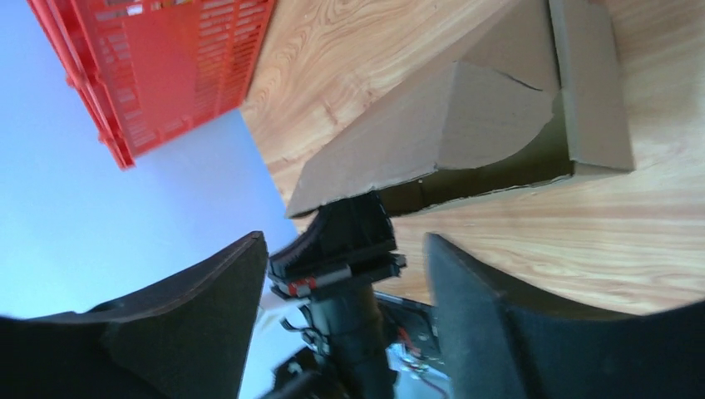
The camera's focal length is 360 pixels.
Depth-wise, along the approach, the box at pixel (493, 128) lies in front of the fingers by 0.8 inches.
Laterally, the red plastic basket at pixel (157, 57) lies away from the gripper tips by 8.2 inches left.
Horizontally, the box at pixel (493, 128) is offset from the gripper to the right.
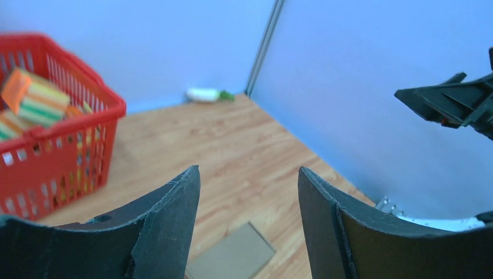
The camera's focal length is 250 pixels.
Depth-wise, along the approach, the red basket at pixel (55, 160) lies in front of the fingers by 6.2 inches.
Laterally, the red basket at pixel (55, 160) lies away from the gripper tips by 12.9 inches left.
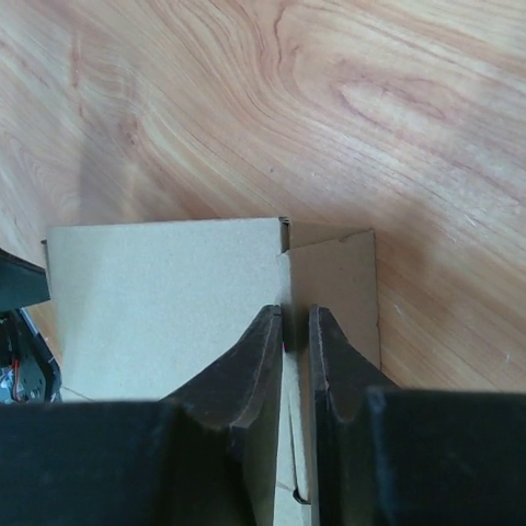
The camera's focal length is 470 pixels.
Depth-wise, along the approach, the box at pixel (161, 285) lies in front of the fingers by 1.2 inches.
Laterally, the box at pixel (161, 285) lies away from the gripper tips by 1.9 inches left.
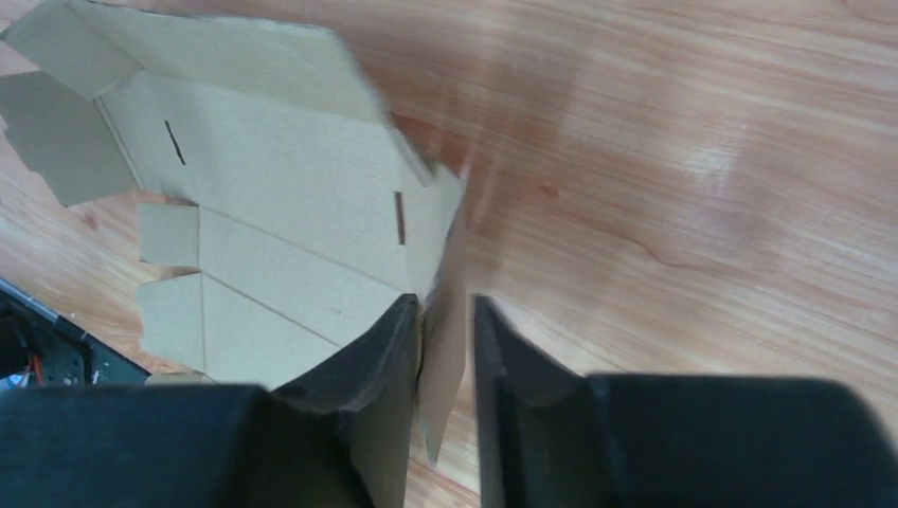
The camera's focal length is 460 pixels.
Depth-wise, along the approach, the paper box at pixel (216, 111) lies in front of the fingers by 5.7 inches.
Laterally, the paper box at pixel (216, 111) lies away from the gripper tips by 4.9 inches left.
